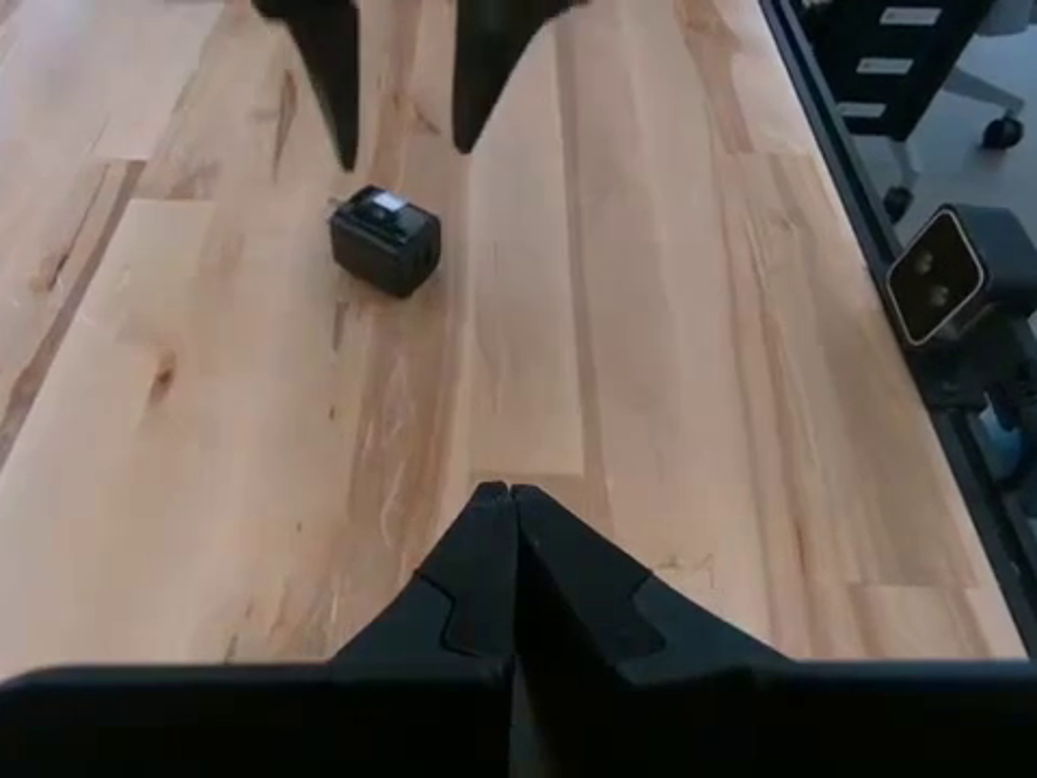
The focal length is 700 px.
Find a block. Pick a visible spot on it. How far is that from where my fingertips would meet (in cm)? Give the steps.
Where the fingertips would meet: pixel (511, 517), depth ≈ 11.0 cm
Block: pixel (387, 240), depth ≈ 30.0 cm
Ahead = object depth - fingertip depth = 30.0 - 11.0 = 19.0 cm
Right of the fingertips ≈ -3.5 cm
Down from the fingertips ≈ -8.5 cm
Distance = √(ahead² + right² + down²) = √(19.0² + (-3.5)² + (-8.5)²) = 21.1 cm
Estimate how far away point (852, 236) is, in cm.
34.9
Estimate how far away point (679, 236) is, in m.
0.348
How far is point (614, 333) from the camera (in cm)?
31.0
